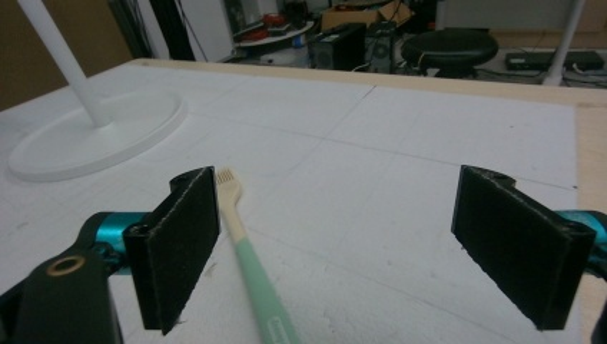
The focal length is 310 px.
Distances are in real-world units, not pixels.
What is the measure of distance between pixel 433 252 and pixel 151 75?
586 mm

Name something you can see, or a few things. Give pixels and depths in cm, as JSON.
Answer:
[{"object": "brush", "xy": [246, 251], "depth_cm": 20.1}]

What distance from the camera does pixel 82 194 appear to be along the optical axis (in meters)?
0.290

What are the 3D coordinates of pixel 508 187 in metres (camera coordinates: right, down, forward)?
(0.054, 0.004, 0.081)

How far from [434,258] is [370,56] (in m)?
1.657

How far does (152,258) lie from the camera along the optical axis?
0.216 ft

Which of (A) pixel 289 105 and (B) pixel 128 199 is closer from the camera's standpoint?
(B) pixel 128 199

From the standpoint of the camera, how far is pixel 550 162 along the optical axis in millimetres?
223

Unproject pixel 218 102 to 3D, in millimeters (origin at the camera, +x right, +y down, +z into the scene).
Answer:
(-113, -95, 418)

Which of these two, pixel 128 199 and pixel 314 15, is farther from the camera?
pixel 314 15

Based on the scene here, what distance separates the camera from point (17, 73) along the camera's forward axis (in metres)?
1.302

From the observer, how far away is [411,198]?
0.217 metres

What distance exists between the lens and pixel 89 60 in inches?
52.67

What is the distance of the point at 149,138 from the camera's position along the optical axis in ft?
1.125

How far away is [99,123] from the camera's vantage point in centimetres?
38.4

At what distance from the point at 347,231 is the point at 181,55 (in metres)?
1.377

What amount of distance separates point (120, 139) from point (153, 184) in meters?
0.105

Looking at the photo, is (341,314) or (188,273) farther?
(341,314)
